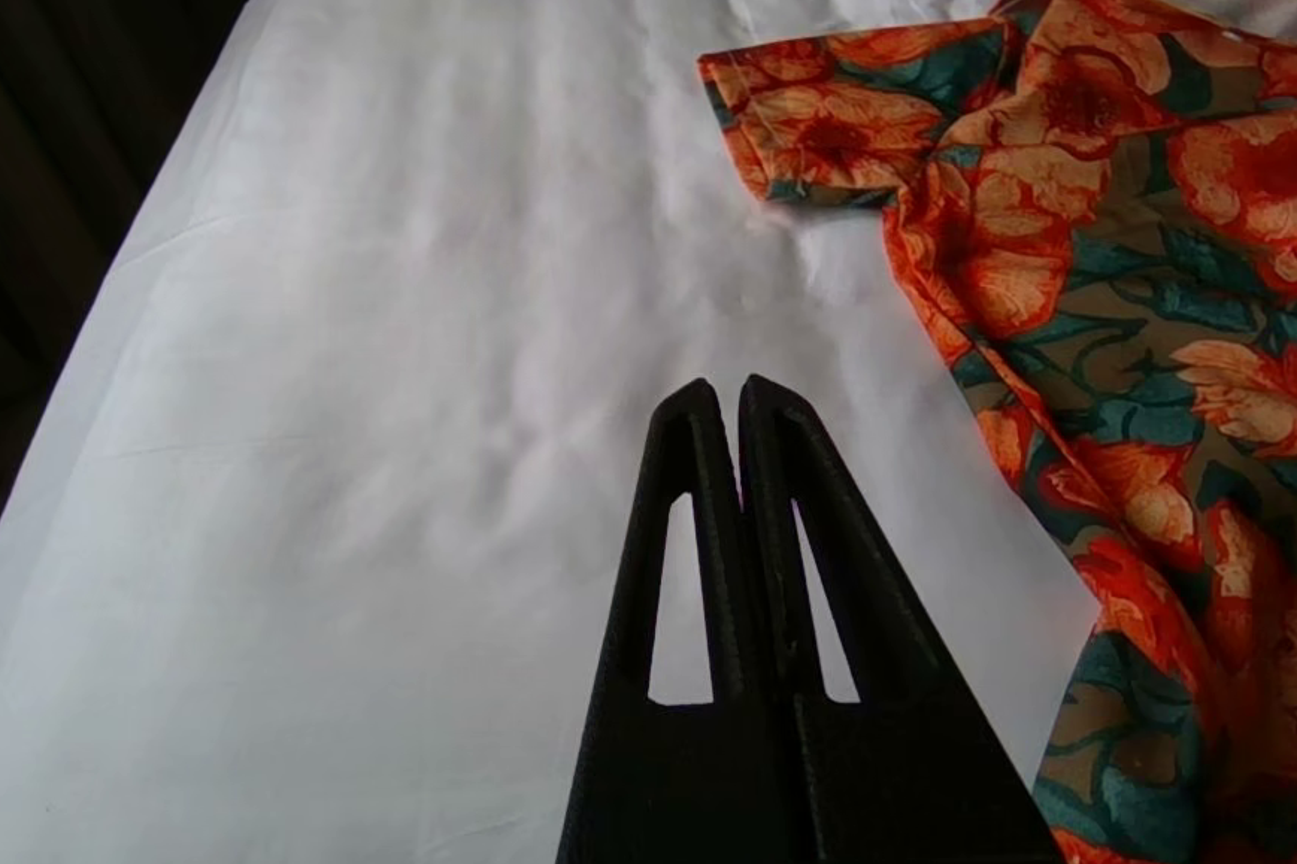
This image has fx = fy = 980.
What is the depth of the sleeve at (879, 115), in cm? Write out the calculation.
True size ≈ 13.9 cm
Edges: (724, 134), (972, 105)
Size in the image = √((972 − 724)² + (134 − 105)²) = 250 px
Depth = focal length × true size / size in the image = 980 × 13.9 / 250 = 54.5 cm
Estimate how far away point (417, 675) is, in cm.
28.9
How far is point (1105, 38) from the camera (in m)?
0.517
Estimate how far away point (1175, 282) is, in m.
0.396
